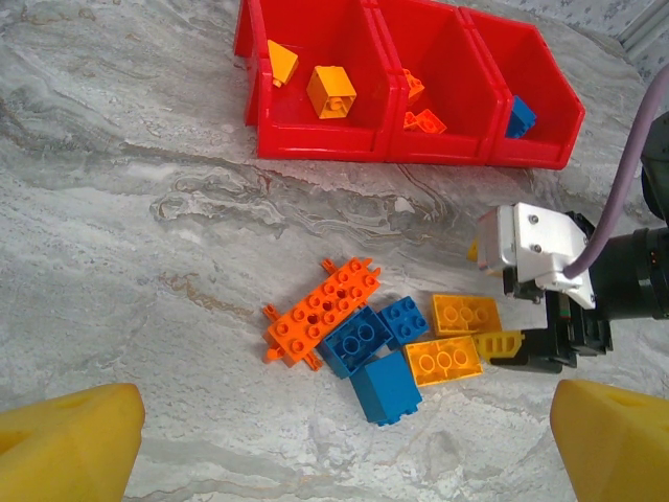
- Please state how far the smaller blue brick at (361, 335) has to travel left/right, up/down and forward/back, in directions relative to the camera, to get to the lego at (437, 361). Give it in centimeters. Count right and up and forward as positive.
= (5.8, -2.0, 0.0)
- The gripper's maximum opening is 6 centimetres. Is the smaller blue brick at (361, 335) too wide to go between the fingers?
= no
